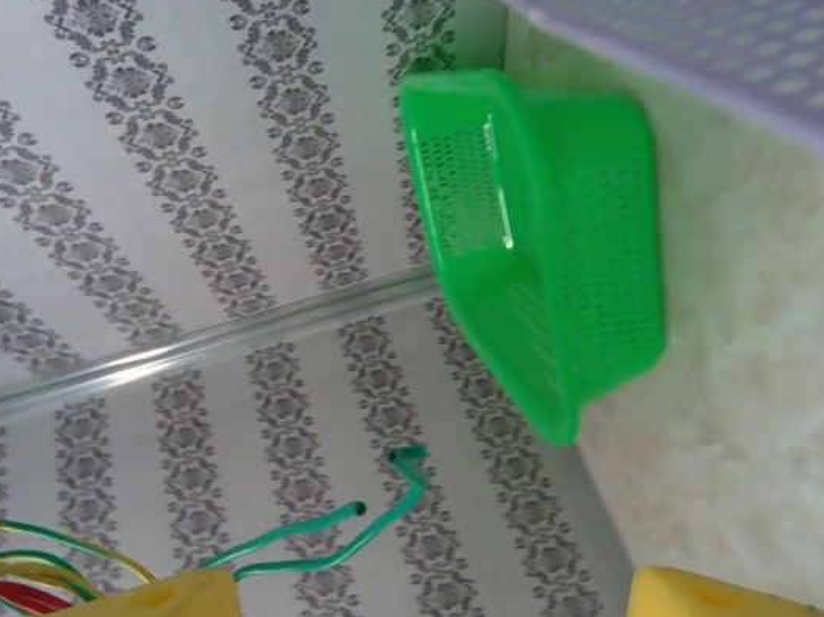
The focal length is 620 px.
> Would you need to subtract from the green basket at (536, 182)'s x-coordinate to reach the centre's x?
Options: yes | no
yes
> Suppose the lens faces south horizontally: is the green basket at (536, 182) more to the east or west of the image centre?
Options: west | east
west
